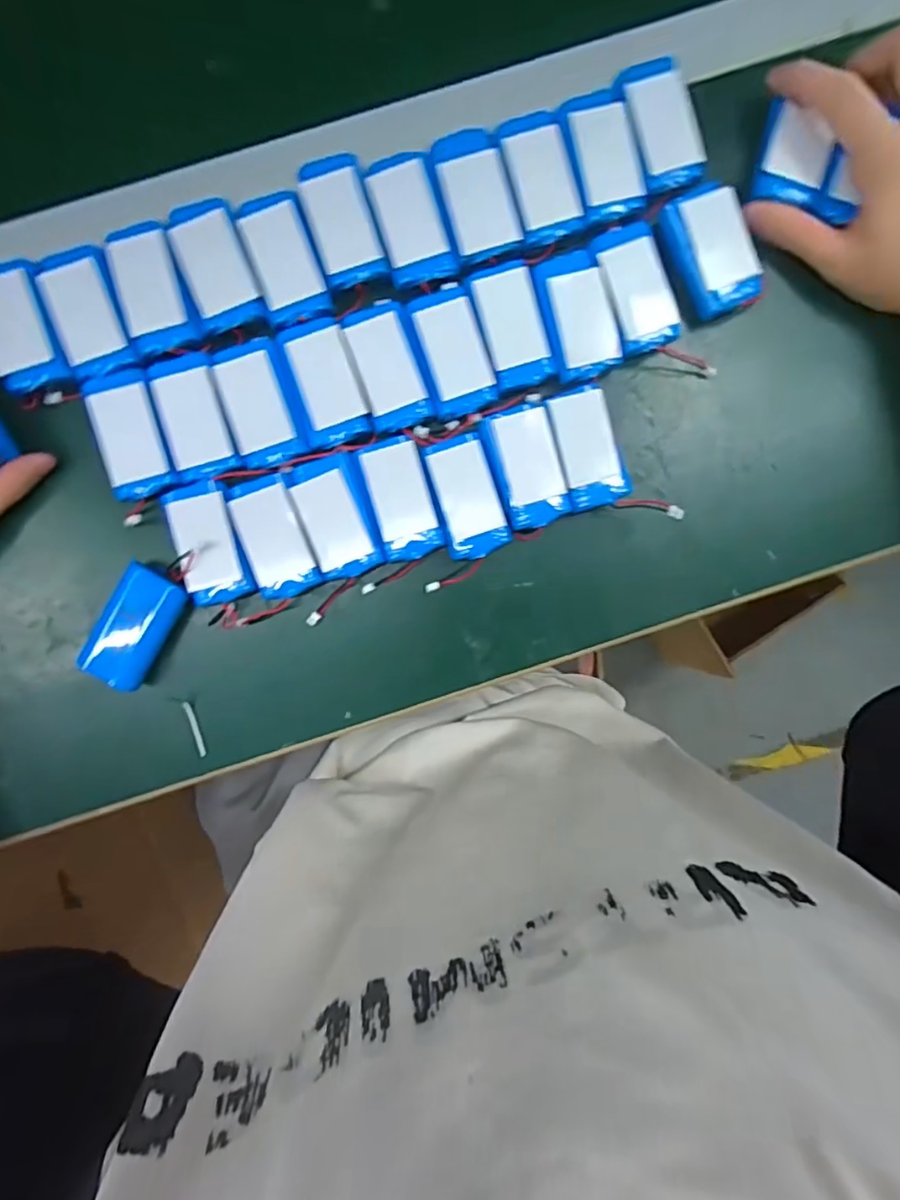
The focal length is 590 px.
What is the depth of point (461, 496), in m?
0.332
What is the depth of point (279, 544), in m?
0.329
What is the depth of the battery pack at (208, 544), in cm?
33.1
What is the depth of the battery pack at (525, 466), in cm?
33.8
